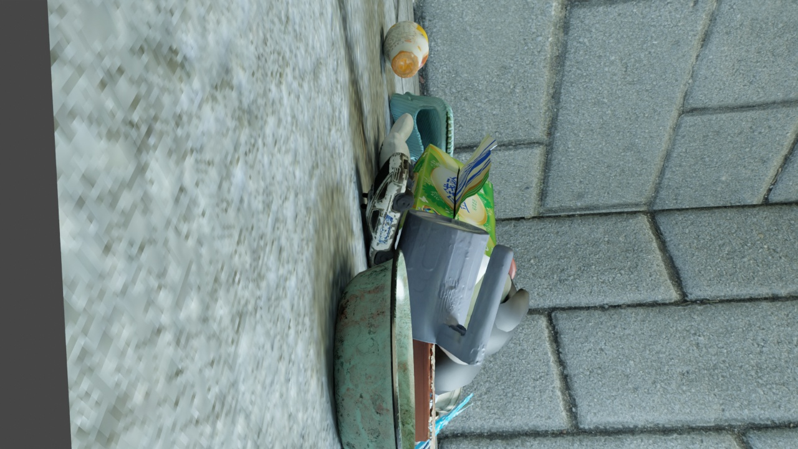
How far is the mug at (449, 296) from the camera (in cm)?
51.5
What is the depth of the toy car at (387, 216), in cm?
49.4
